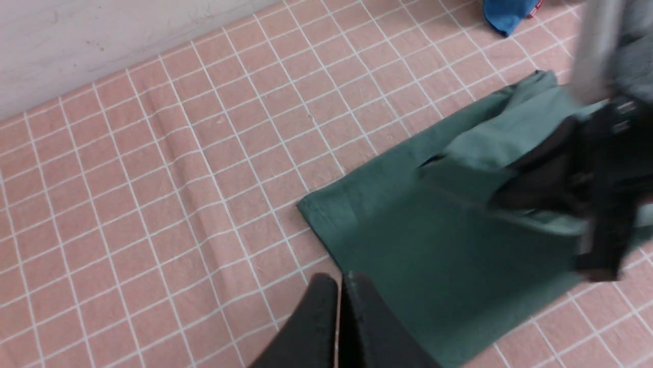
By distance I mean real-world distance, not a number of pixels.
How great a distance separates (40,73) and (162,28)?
0.525 feet

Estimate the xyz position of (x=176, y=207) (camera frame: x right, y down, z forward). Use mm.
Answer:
(-181, 21, 548)

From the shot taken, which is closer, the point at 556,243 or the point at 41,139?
the point at 556,243

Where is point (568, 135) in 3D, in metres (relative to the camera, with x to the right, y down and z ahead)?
(0.157, -0.036, 0.303)

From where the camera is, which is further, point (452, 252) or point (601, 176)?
point (452, 252)

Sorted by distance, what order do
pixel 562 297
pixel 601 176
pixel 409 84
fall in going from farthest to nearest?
pixel 409 84 > pixel 562 297 > pixel 601 176

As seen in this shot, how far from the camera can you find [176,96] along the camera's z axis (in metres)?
0.61

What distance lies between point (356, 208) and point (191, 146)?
0.22 m

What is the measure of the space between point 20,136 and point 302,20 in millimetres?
406

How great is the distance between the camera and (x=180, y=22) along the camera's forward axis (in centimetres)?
61.0

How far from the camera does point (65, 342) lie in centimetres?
49.7

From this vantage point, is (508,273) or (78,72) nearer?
(508,273)

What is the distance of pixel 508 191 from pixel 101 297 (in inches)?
17.22

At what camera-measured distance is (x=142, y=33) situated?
0.60 metres

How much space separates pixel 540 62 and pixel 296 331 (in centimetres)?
61.9

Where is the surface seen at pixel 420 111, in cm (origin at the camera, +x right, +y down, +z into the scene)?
(11.6, -9.8, 57.7)

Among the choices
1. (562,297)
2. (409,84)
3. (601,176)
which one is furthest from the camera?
(409,84)

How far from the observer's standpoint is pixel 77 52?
576mm

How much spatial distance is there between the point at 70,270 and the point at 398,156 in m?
0.40

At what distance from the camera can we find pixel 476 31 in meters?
0.63

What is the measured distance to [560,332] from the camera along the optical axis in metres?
0.46

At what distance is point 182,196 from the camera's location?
55.2 cm

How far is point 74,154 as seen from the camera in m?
0.59
